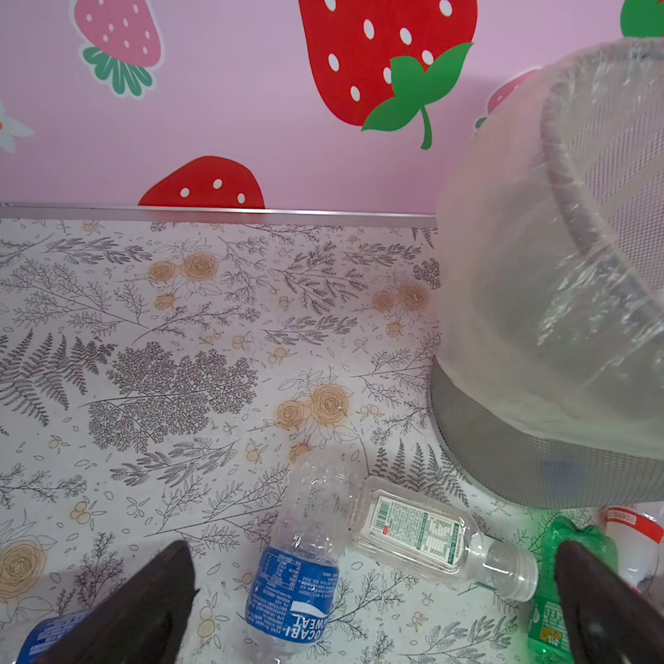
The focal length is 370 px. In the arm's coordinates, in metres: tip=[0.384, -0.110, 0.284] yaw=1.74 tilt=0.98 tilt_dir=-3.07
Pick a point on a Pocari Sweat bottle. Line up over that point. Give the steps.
Pocari Sweat bottle: at (295, 582)
Going straight down, the gripper lands at: (333, 569)
Gap right in the picture ≈ -0.028 m
Gap up in the picture ≈ -0.007 m
Picture right, in the arm's axes = (cos(yaw), sin(yaw)) = (cos(1.74), sin(1.74)) = (-0.168, 0.986)
Picture up, in the arm's axes = (-sin(yaw), cos(yaw)) = (-0.986, -0.168)
Move = gap right * picture right + gap up * picture up = -0.028 * (-0.168, 0.986) + (-0.007) * (-0.986, -0.168) = (0.012, -0.026) m
Target = tip + move = (0.384, -0.110) + (0.012, -0.026) = (0.396, -0.136) m
Distance to move = sqrt(0.012^2 + (-0.026)^2) = 0.029 m
Lined up already (within 0.02 m)? 0.029 >= 0.02, so no
